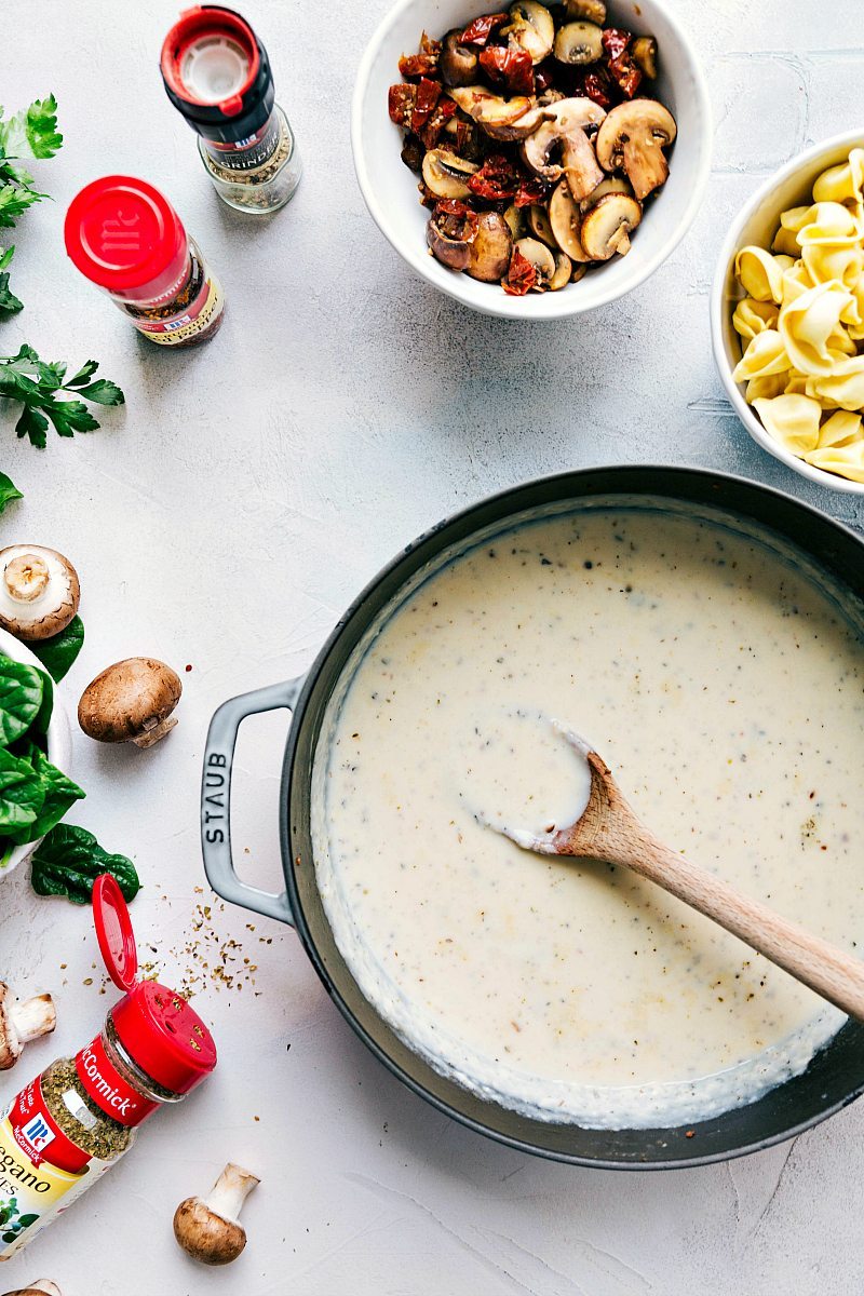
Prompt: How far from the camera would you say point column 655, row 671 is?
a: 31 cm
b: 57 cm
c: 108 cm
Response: b

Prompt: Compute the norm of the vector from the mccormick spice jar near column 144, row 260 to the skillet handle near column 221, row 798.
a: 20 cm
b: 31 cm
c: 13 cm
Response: a

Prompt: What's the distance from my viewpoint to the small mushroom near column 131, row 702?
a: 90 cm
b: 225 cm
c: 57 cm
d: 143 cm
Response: c

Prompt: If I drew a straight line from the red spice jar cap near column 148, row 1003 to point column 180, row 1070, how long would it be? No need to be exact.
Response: 3 cm

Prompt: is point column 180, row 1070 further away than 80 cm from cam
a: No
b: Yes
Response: a

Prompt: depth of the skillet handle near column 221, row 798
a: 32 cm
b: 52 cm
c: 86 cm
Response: b

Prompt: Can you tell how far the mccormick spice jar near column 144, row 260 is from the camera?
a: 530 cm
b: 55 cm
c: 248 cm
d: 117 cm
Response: b

